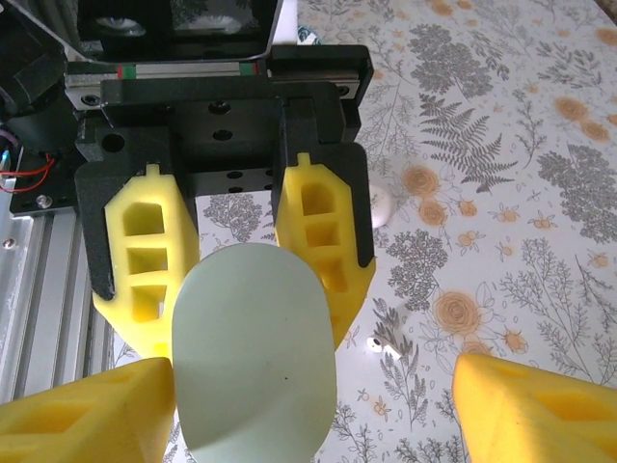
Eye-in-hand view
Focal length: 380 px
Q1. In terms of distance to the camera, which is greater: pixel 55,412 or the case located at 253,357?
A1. the case located at 253,357

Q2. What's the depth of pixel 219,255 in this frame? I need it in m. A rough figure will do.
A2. about 0.10 m

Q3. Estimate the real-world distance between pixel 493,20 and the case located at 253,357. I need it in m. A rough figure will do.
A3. about 0.65 m

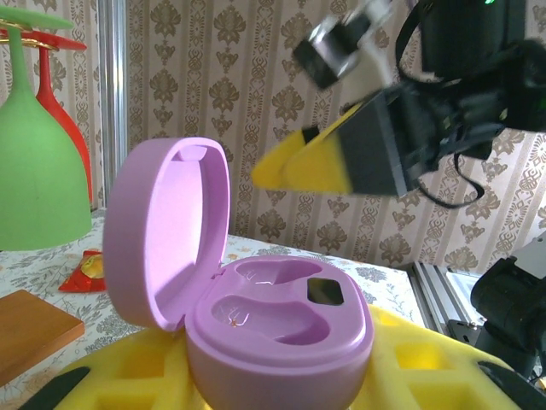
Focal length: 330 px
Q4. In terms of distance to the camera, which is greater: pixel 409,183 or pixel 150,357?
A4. pixel 409,183

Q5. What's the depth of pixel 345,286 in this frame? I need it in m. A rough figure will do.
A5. about 0.08 m

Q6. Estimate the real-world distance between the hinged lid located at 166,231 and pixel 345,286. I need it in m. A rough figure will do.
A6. about 0.05 m

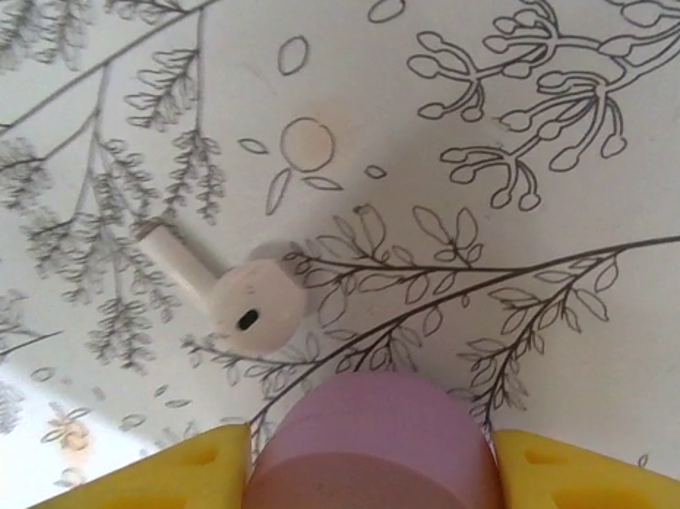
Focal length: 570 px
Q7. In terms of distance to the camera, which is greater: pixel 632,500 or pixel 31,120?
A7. pixel 31,120

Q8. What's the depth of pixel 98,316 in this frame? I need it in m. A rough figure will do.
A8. about 0.12 m

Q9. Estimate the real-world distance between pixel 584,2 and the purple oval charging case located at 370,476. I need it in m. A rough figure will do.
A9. about 0.07 m

